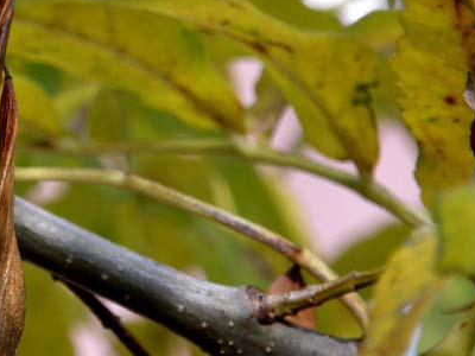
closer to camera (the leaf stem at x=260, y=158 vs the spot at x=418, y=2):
spot at x=418, y=2
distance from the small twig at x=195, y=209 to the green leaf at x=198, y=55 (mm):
35
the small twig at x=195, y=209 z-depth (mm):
213
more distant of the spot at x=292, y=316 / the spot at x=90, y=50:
spot at x=90, y=50
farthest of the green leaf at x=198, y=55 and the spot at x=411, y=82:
green leaf at x=198, y=55
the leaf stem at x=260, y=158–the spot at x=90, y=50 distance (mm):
30
